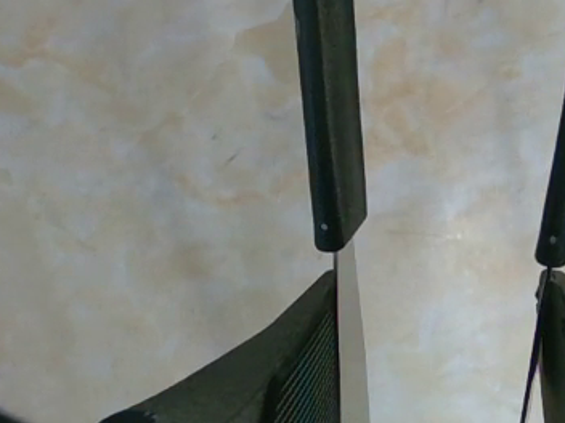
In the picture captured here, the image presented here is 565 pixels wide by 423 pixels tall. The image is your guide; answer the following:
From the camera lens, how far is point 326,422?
11.8 centimetres

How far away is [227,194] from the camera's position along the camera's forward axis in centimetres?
27.7

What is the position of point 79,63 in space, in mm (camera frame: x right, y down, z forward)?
(-71, -54, 272)

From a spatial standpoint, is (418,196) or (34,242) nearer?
(418,196)

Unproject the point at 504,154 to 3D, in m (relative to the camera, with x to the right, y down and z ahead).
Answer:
(0.084, -0.022, 0.253)

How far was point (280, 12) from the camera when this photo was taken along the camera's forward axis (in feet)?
0.832

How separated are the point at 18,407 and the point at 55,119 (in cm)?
12.4

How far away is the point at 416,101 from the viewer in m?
0.254

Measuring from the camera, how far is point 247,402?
0.269 feet

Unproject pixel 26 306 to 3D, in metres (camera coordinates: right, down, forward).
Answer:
(-0.098, 0.038, 0.304)

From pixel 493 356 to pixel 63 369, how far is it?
176mm

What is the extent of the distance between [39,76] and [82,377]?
4.82 inches

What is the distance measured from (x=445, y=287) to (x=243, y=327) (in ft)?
0.273

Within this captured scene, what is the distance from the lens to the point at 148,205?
28.3cm

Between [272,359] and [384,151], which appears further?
[384,151]

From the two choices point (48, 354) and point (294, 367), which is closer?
point (294, 367)

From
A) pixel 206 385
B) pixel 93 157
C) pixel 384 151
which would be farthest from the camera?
pixel 93 157

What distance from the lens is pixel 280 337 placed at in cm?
10.8

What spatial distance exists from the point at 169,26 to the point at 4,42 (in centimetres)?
6.0

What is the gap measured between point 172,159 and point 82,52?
49 mm

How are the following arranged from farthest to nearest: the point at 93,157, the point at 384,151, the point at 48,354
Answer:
the point at 48,354
the point at 93,157
the point at 384,151

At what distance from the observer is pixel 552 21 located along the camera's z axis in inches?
9.30

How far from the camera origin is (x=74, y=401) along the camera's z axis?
0.314 metres
